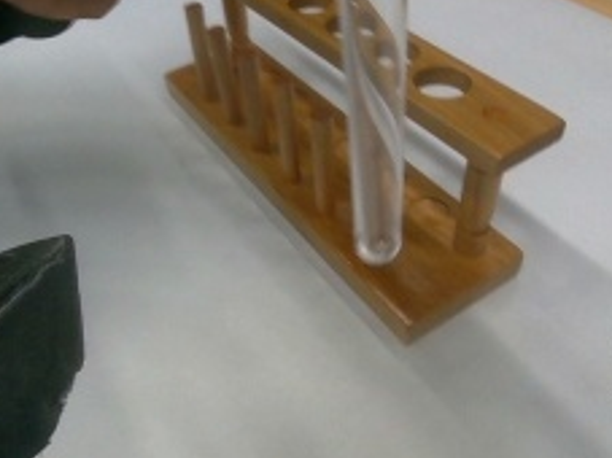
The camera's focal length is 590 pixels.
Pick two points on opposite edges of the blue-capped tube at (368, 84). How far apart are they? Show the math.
Actual size ≈ 1.2 cm
Edge pixels: (349, 84), (403, 85)
Apparent size = √((403 - 349)² + (85 - 84)²) = 54 px
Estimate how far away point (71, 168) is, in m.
0.344
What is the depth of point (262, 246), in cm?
29.1
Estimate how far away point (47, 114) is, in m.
0.385
